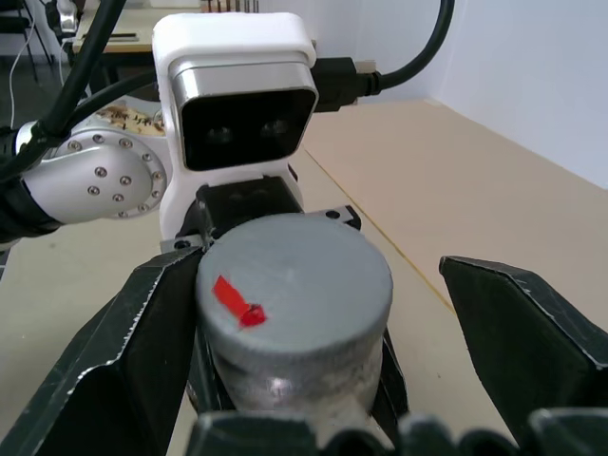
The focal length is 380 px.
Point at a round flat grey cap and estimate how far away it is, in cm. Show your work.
Pixel: (294, 280)
Opposite edges: (196, 297), (385, 329)
Span in pixels = √((385 − 196)² + (329 − 297)²) = 192 px
True span ≈ 4.2 cm
Depth = focal length × true span ÷ span in pixels = 380 × 4.2 ÷ 192 = 8.3 cm
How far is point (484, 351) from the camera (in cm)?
8.2
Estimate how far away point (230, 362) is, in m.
0.079
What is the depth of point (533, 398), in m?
0.068
